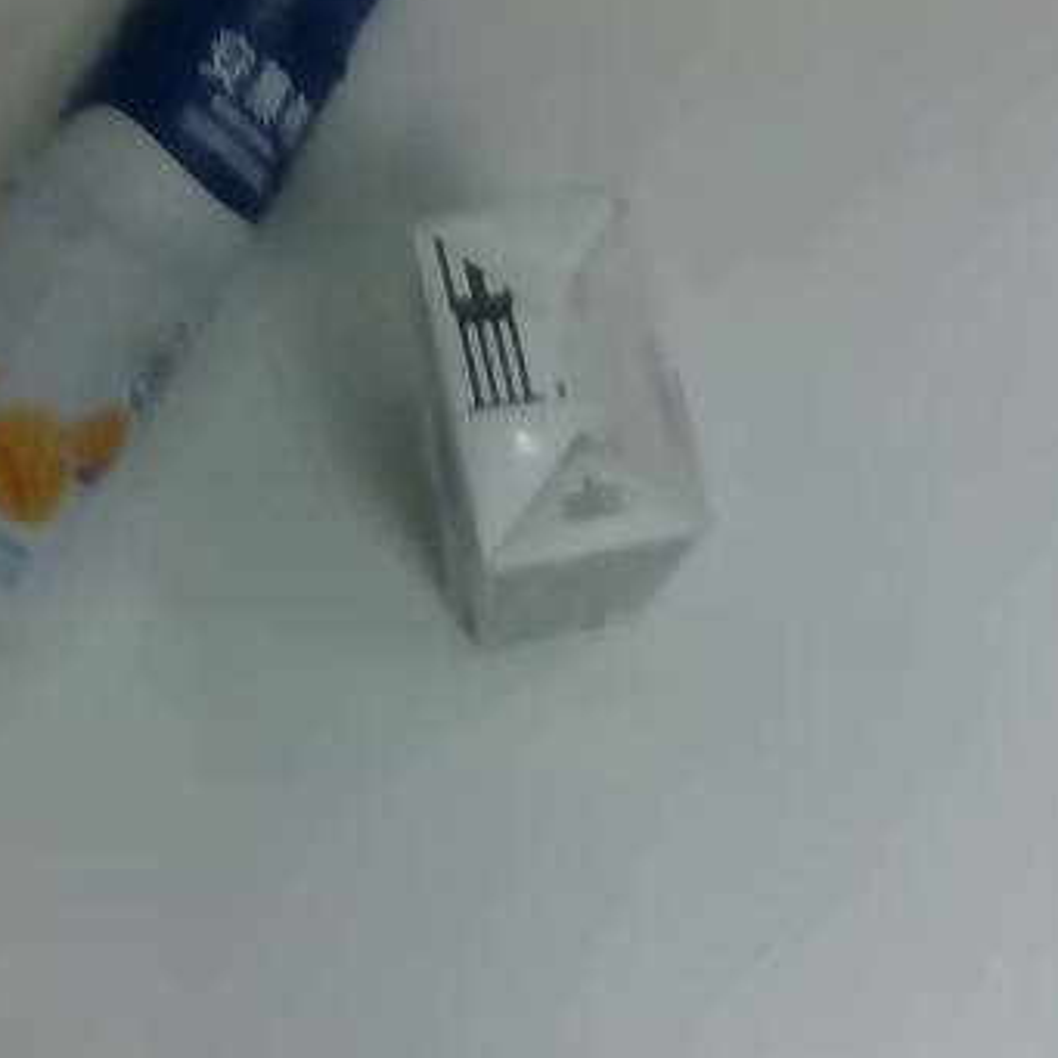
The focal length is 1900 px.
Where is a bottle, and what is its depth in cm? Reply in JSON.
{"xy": [54, 345], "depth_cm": 38.8}
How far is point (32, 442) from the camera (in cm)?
39.0
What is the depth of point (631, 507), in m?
0.33
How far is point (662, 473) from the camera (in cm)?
33.0
